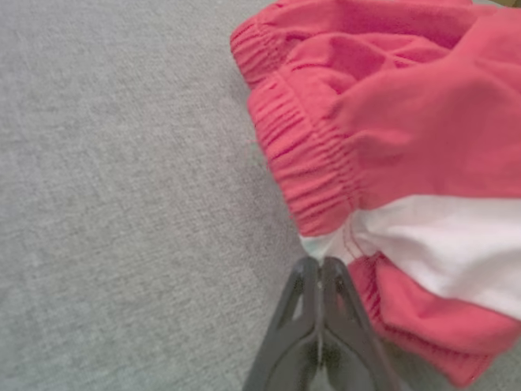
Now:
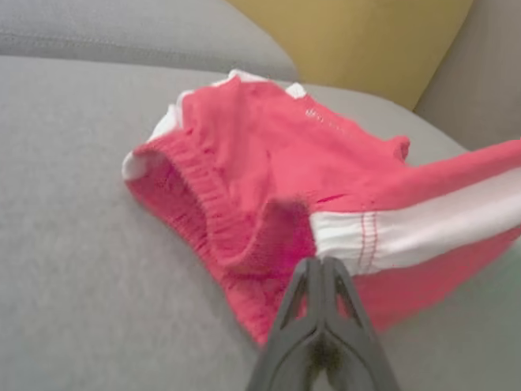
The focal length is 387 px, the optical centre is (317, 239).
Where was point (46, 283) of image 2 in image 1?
[119, 164]
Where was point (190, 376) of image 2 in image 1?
hidden
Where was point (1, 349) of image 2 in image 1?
[65, 239]
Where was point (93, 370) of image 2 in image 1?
[178, 272]
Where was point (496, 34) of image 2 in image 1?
out of view
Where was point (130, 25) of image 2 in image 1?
out of view
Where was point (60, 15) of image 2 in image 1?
out of view
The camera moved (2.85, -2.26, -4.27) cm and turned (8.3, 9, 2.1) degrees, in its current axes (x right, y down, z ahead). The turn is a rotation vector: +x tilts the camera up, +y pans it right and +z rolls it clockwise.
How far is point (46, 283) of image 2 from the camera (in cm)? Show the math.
In image 1: (119, 164)
Lens distortion: small
Without the rotation = (119, 164) rotated by (-8.3, -9, -2.1) degrees = (37, 225)
Parallax in y = 225 - 283 = -58 px
Pixels from centre = 225 - 239 = -14 px
Depth = (focal length · move down - pixels from centre · move ahead) / parallax = (387 · (-2.26) - (-14) · (-4.27)) / (-58) = (-874.62 - 59.78) / (-58) = -934.4 / (-58) = 16.1 cm
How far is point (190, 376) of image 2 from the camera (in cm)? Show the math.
In image 1: hidden, so can't triangulate
Estimated depth ≈ 15.7 cm
